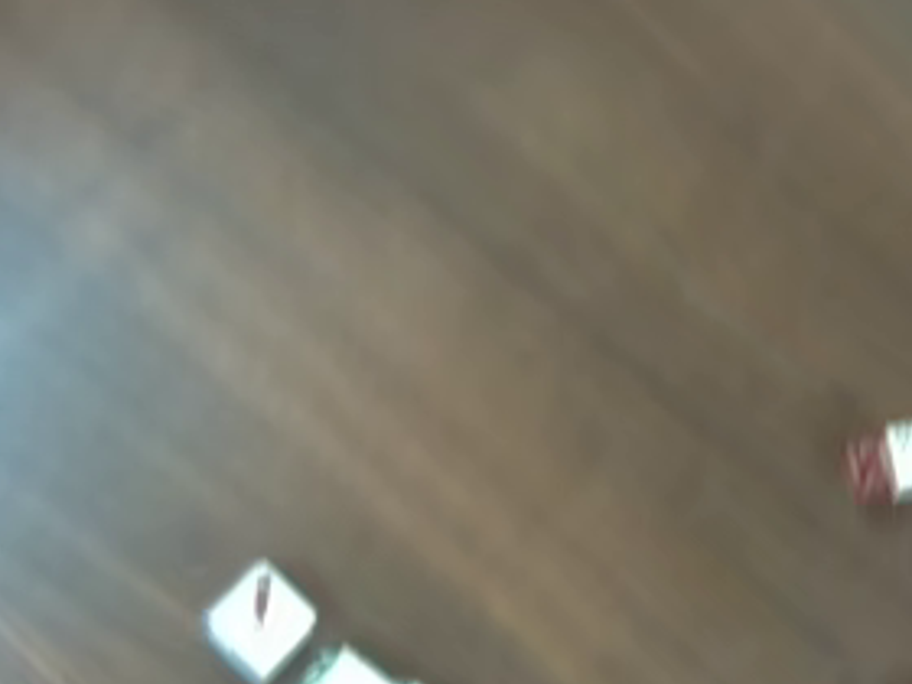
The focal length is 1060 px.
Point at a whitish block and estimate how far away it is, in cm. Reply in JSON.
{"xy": [262, 617], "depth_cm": 38.8}
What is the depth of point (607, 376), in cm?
48.5
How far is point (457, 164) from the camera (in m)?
0.48
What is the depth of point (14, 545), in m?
0.39
